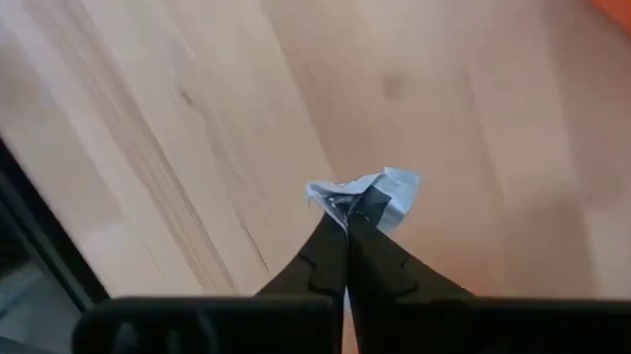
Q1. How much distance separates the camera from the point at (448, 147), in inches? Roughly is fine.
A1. 8 inches

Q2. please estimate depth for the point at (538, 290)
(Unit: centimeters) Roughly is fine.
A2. 23 centimeters

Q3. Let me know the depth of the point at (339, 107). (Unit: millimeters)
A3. 203 millimeters

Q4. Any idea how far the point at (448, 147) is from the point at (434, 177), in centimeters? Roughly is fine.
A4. 2 centimeters

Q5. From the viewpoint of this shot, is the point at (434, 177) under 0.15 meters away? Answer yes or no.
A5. no

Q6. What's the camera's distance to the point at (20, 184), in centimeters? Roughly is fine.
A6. 22 centimeters

